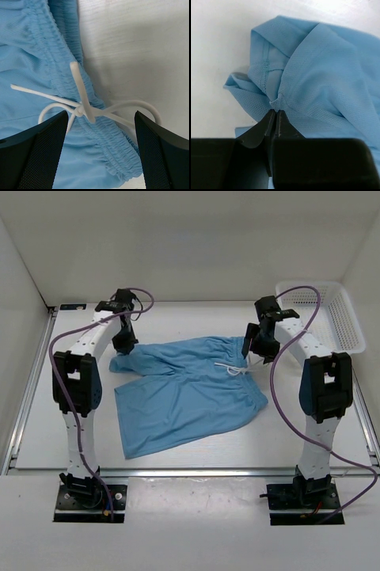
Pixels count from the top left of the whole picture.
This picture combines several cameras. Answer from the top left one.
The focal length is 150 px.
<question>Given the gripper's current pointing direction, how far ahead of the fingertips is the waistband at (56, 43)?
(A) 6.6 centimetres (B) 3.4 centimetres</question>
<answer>A</answer>
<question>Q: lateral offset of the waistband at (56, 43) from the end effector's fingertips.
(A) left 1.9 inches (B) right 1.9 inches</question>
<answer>A</answer>
